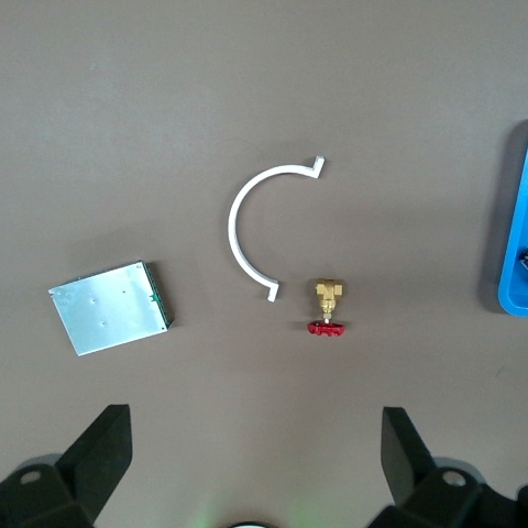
The approach-axis offset between the TCP and the white arc bracket at (285, 169) is 384 millimetres.
For the fingers to line up with the white arc bracket at (285, 169), the hand should shift 13 millimetres right.
